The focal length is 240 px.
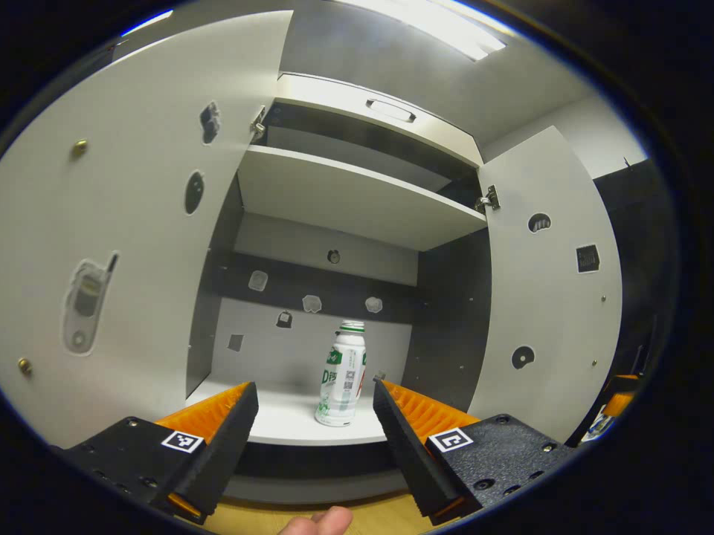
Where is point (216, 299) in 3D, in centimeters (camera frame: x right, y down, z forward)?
(-26.8, 7.0, 39.5)

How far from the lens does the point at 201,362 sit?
0.32 meters

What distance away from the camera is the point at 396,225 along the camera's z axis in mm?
510

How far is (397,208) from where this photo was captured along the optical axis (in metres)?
0.43

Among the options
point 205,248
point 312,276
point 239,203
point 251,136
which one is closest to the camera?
point 205,248

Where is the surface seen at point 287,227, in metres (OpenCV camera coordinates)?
(-0.163, -0.111, 0.540)

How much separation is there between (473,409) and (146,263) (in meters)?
0.51

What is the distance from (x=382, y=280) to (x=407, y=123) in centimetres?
42.8

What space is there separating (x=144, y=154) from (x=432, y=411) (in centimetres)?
21.7

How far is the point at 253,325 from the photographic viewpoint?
47.0 cm

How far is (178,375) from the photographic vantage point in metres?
0.17

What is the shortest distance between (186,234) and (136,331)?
0.339 ft

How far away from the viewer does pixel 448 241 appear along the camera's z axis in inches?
21.57

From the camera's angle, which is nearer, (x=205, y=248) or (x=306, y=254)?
(x=205, y=248)

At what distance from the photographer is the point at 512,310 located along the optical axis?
33.3cm

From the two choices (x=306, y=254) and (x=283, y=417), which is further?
(x=306, y=254)

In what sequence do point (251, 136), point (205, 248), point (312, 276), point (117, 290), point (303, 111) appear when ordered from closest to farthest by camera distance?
point (117, 290)
point (205, 248)
point (251, 136)
point (303, 111)
point (312, 276)

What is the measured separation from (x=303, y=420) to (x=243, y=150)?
1.547ft

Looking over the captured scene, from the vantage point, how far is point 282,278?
0.51 meters

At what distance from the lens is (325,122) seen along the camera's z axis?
0.39m

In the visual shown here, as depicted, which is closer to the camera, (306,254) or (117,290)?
(117,290)

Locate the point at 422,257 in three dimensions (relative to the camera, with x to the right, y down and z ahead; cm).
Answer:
(18.3, -3.2, 64.8)

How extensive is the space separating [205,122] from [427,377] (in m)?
0.64
